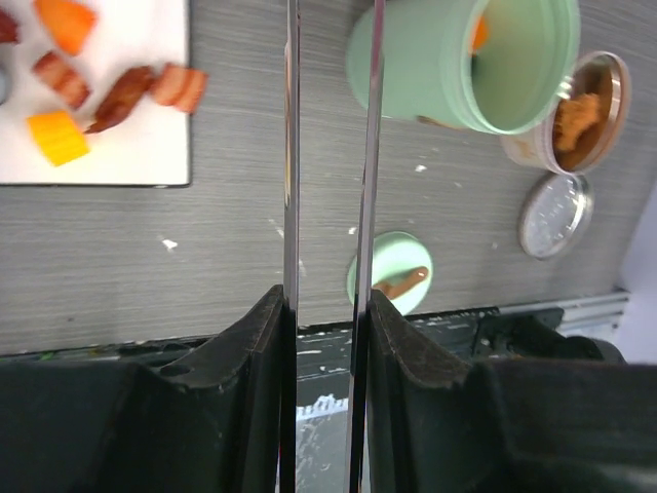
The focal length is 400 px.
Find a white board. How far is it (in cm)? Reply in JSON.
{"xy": [145, 151], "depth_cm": 31.1}
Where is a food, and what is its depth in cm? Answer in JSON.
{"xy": [58, 136], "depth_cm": 26.7}
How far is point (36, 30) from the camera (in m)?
0.265
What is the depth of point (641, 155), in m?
0.641
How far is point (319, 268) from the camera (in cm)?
44.6
